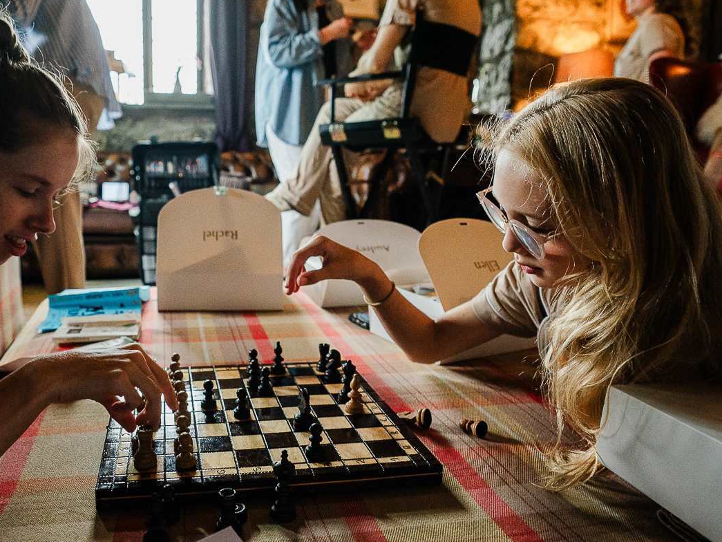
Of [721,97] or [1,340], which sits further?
[721,97]

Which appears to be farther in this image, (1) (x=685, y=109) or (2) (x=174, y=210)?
(1) (x=685, y=109)

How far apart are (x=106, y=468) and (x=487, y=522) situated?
0.49 metres

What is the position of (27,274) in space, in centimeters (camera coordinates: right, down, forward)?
(-230, 2, 395)

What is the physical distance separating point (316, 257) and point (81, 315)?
0.64 meters

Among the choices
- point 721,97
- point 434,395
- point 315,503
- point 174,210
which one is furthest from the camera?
point 721,97

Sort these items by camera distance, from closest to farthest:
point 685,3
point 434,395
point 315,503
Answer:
1. point 315,503
2. point 434,395
3. point 685,3

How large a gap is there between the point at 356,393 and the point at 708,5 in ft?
24.1

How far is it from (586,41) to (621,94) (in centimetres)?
594

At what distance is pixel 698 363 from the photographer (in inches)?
37.9

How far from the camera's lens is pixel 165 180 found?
3900 millimetres

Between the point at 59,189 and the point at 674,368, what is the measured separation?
101 cm

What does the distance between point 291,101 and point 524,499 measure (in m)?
3.46

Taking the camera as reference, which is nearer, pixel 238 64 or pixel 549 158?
pixel 549 158

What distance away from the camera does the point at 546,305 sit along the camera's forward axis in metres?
1.23

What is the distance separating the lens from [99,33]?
2.98 meters

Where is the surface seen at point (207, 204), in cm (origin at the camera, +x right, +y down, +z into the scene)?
(-45, -19, 174)

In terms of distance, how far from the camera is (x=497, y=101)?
6369 mm

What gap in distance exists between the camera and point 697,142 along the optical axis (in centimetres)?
380

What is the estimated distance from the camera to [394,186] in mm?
3662

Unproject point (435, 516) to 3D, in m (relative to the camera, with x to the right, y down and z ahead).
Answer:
(0.09, 0.30, 0.78)

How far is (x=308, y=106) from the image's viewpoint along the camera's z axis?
13.1 feet

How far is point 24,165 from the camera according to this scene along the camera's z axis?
0.90 m
